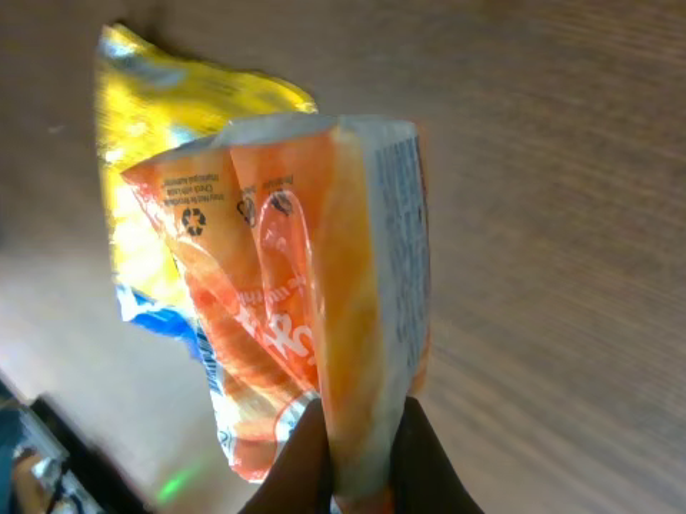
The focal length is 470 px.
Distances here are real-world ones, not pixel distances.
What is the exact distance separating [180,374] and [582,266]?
0.266m

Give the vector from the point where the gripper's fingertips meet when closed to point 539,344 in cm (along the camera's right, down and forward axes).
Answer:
(6.4, -0.5, 5.9)

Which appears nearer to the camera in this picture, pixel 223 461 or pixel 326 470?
pixel 326 470

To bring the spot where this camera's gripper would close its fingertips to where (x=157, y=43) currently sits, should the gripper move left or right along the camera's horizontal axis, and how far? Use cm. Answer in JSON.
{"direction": "left", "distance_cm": 9.3}

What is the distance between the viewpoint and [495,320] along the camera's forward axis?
0.531 ft

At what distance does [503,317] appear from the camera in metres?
0.159

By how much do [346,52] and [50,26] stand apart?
22.5cm

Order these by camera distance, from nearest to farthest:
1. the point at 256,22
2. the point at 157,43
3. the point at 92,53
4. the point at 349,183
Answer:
1. the point at 349,183
2. the point at 256,22
3. the point at 157,43
4. the point at 92,53

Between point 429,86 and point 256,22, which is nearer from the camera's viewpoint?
point 429,86

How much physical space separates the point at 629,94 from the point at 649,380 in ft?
0.274

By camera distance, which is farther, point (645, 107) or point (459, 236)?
point (459, 236)

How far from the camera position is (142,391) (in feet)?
1.197

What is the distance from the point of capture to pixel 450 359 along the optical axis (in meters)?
0.178

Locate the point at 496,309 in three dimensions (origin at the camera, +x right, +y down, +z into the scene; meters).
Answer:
(0.054, 0.018, 0.160)

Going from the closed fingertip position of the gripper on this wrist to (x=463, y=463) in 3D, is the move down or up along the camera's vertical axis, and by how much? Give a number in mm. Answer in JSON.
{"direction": "down", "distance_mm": 51}

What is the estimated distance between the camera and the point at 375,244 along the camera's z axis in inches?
2.75

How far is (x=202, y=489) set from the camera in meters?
0.353

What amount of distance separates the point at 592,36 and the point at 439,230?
74mm

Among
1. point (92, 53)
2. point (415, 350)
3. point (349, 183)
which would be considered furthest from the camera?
point (92, 53)

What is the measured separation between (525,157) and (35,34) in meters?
0.320

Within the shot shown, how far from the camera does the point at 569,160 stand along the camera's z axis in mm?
132

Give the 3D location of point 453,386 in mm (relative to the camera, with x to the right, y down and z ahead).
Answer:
(44, 51, 181)

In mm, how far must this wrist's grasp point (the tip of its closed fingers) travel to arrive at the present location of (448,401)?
101

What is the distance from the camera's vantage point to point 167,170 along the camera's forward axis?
0.275 ft

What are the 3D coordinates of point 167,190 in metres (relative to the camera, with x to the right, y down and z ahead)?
(-0.031, -0.012, 0.084)

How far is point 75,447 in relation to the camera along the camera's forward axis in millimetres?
495

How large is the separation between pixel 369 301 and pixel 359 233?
0.42 inches
